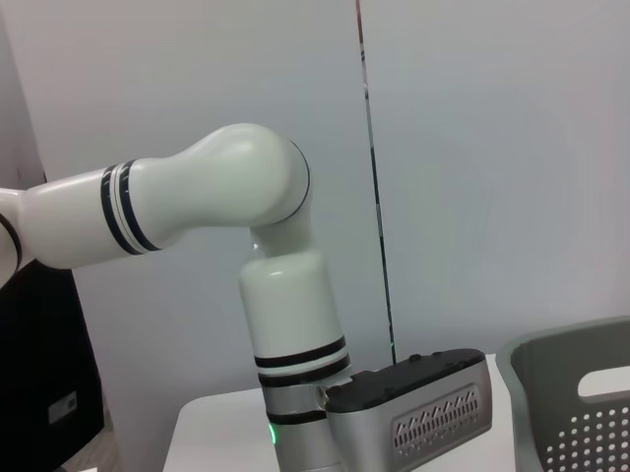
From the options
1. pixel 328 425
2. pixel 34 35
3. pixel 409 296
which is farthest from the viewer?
pixel 409 296

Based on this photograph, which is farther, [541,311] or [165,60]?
[541,311]

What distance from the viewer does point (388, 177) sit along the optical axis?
74.4 cm

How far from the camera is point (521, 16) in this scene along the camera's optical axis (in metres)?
0.677

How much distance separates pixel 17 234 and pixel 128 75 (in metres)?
0.361

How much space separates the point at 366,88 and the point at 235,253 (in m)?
0.262

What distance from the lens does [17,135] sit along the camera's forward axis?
2.278 m

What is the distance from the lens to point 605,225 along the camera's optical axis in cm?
76.8

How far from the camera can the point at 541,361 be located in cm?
43.6

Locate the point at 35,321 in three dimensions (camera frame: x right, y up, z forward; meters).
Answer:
(-0.385, -0.110, 0.813)

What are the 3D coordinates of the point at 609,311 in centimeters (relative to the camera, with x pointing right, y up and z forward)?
(39.3, -9.7, 81.9)

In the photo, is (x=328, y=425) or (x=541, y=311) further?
(x=541, y=311)

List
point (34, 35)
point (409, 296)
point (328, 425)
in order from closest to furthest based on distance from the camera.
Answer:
point (328, 425) → point (34, 35) → point (409, 296)

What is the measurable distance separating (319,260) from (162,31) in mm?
418

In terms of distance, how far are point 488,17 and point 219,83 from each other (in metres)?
0.316

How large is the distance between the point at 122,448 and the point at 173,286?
0.253 m

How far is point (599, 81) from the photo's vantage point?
0.703 metres

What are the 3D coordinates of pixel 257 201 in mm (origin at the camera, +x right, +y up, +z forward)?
(-37, 23, 352)

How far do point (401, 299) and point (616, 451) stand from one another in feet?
1.222

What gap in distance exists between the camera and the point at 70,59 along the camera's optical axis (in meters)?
0.683

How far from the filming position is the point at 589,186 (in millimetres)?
750

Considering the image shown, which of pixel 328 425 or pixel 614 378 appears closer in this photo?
pixel 328 425

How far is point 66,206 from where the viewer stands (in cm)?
37.7
